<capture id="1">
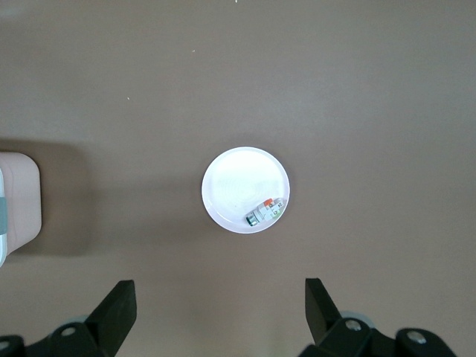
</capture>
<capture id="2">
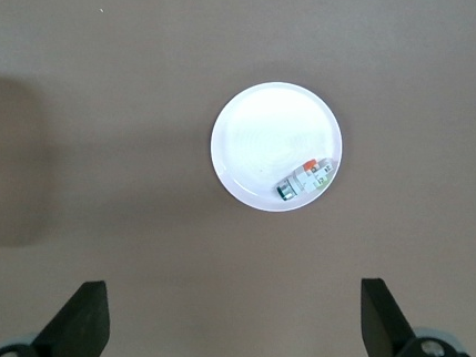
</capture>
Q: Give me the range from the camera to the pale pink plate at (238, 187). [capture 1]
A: approximately 0.617 m
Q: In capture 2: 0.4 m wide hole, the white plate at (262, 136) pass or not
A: yes
